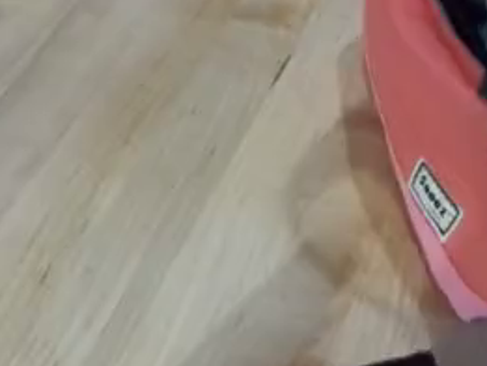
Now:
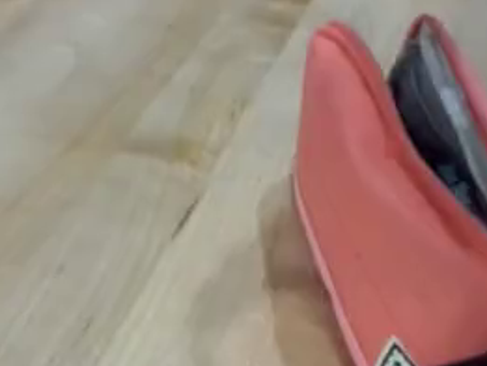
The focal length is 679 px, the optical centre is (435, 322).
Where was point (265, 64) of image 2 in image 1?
out of view
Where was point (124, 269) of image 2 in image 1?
[236, 112]
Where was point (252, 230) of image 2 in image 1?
[331, 81]
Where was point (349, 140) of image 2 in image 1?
[389, 5]
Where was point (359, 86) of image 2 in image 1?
out of view
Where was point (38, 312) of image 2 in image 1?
[179, 143]
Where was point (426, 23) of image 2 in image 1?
out of view
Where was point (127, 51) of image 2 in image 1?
out of view
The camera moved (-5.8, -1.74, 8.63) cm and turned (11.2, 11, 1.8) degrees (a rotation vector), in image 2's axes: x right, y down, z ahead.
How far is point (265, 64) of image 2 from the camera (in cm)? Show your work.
Same point in image 1: out of view, so can't triangulate
Estimated depth ≈ 40.2 cm
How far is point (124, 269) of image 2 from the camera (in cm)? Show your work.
Same point in image 1: (236, 112)
Lens distortion: small
Without the rotation = (236, 112) rotated by (-11.2, -11, -1.8) degrees = (91, 249)
Disparity in x = 91 − 124 = -33 px
Pixels from centre = 91 − 435 = -344 px
Depth = (focal length × move right − pixels from centre × move ahead) ÷ disparity = (679 × (-5.8) − (-344) × 8.63) ÷ (-33) = (-3938.2 − (-2968.72)) ÷ (-33) = -969.48 ÷ (-33) = 29.4 cm
